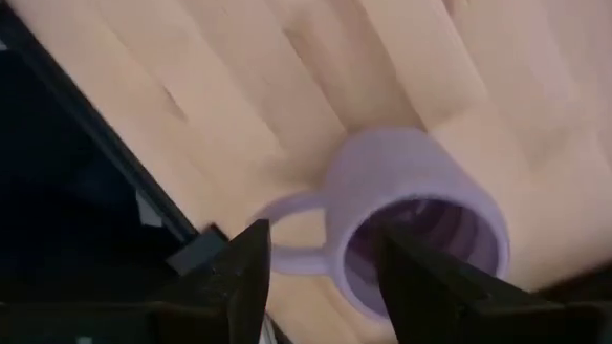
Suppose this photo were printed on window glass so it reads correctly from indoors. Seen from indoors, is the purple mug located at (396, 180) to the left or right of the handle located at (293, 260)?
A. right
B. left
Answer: A
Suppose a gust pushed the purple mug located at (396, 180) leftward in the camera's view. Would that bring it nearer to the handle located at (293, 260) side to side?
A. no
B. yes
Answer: B
